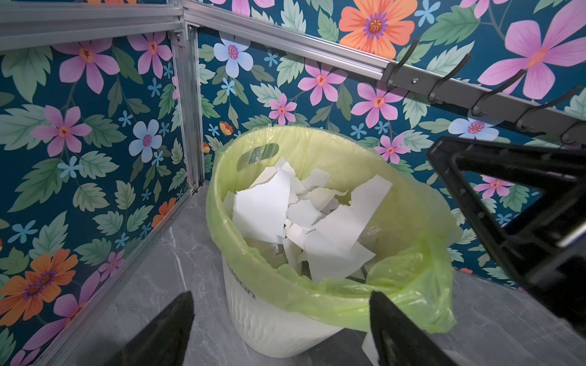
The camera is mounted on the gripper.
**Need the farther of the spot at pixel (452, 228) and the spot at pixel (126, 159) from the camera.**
the spot at pixel (126, 159)

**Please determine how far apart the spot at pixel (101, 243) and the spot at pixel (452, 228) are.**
around 22.0in

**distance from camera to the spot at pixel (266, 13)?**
around 15.1in

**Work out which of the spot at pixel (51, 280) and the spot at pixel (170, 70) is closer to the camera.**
the spot at pixel (51, 280)

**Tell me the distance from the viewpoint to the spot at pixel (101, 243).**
around 15.2in

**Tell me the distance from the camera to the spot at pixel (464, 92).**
around 14.3in

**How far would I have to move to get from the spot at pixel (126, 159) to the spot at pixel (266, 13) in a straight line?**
around 14.5in

